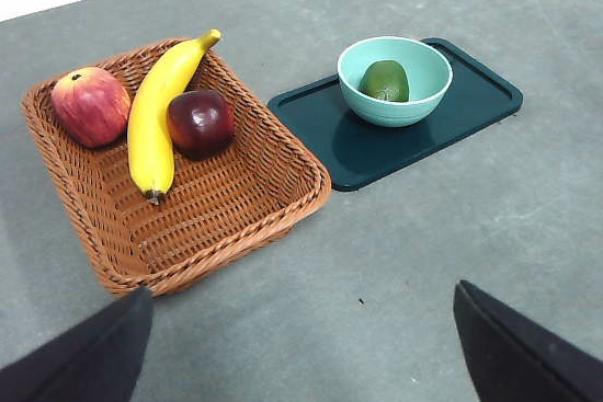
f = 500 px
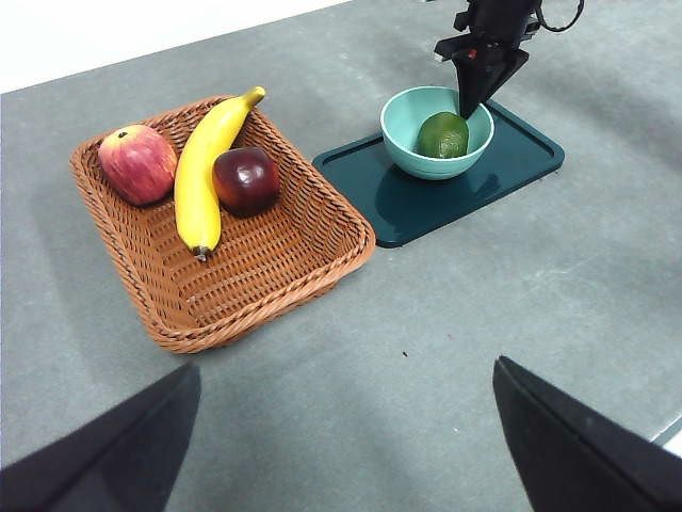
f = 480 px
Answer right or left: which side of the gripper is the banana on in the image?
Left
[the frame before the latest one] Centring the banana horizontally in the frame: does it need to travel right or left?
Right
